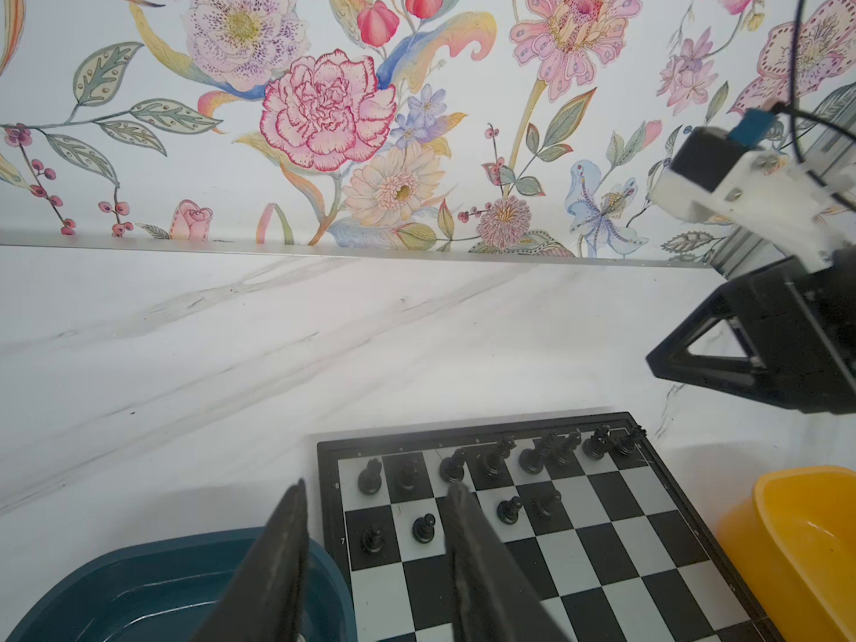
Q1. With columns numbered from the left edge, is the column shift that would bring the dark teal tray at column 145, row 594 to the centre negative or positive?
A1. positive

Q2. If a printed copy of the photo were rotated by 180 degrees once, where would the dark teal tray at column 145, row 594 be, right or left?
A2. right

